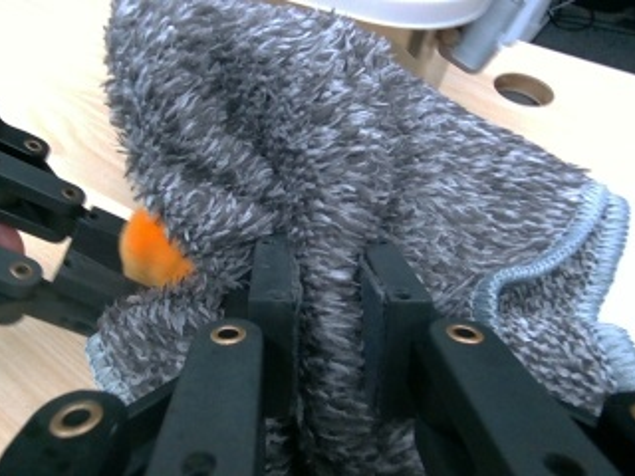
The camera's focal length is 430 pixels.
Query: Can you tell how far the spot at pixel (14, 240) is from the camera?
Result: Maybe 0.146 meters.
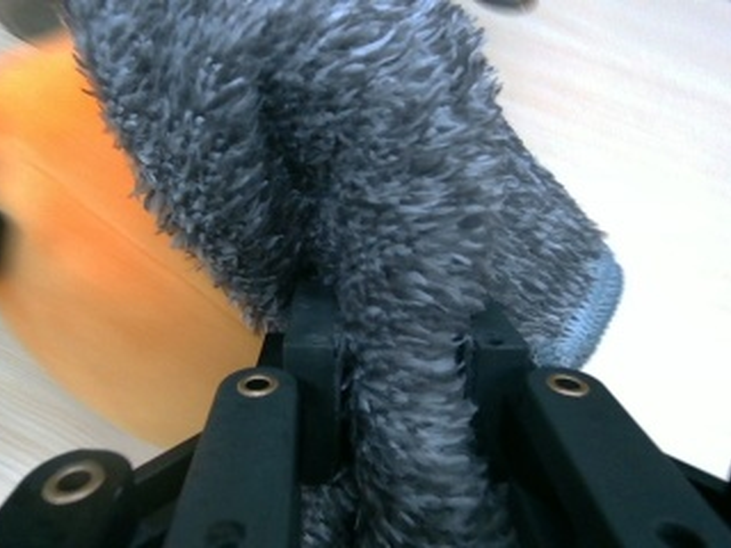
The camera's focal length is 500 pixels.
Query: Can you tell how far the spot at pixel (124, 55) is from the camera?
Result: Maybe 0.070 meters.
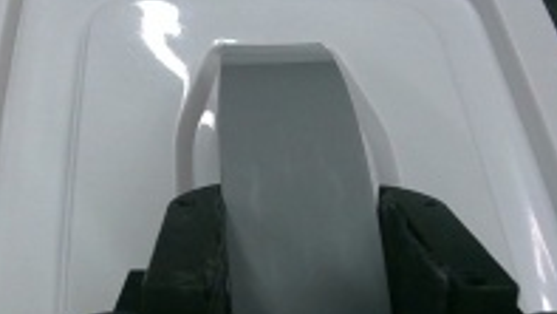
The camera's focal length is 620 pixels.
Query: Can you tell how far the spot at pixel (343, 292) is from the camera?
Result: Maybe 0.093 meters.
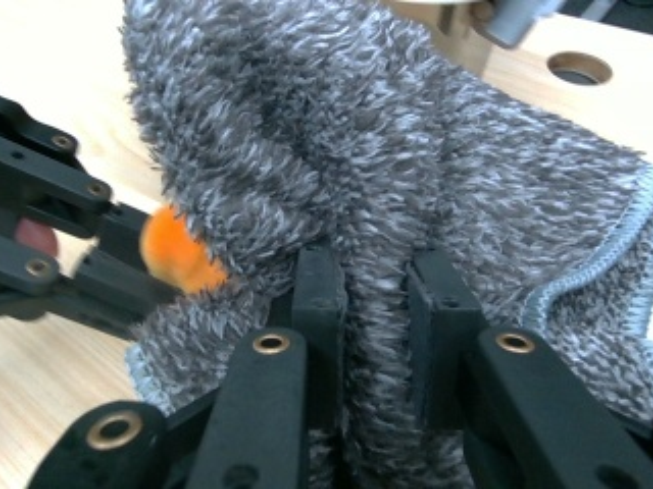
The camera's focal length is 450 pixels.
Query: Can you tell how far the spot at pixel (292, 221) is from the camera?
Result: Maybe 0.099 meters.
